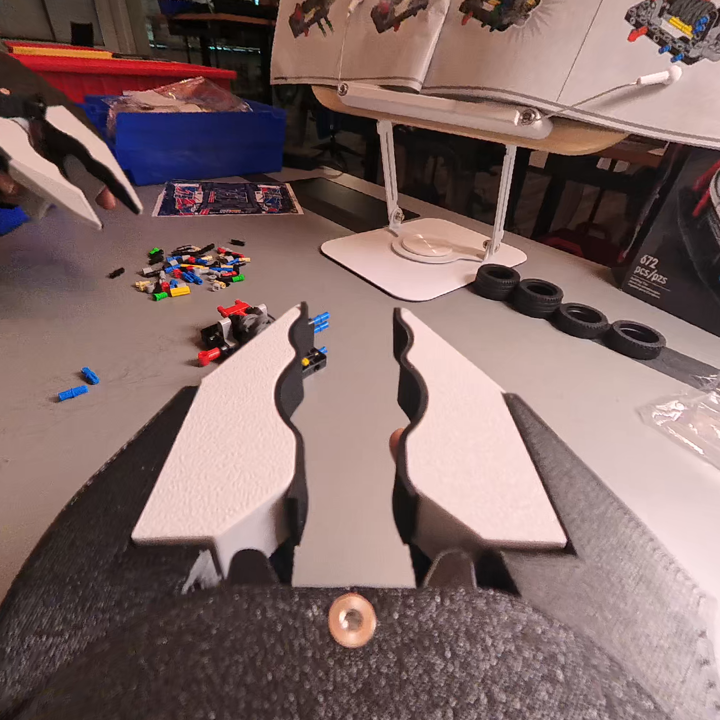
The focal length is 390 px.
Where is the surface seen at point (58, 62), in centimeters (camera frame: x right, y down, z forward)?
(-52.3, -52.0, 65.2)

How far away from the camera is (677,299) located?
39.9cm

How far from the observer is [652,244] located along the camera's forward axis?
1.327 ft

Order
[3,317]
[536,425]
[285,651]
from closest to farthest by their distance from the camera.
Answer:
[285,651] → [536,425] → [3,317]

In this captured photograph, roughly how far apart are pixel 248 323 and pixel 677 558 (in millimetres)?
283

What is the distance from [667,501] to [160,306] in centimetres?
39.2

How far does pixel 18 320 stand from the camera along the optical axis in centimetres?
31.2

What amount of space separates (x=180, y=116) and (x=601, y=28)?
0.556 m

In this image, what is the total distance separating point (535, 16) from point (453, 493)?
37.1cm

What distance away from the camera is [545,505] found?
0.228 feet

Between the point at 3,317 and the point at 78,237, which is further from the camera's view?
the point at 78,237

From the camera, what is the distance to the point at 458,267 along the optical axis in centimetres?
44.8

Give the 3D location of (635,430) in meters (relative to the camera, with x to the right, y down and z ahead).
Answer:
(0.187, 0.047, 0.271)

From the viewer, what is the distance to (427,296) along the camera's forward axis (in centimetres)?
39.1

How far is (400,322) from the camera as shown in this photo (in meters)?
0.123

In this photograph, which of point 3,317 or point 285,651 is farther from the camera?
point 3,317

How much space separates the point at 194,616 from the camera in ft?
0.166

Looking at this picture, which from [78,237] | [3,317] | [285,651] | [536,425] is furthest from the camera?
[78,237]

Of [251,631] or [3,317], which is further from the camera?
[3,317]

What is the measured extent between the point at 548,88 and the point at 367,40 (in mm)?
194

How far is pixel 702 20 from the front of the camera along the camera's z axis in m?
0.250

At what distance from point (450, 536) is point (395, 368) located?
0.235 meters

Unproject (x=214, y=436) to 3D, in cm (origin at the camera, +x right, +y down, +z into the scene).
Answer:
(-3.0, 1.5, 8.1)
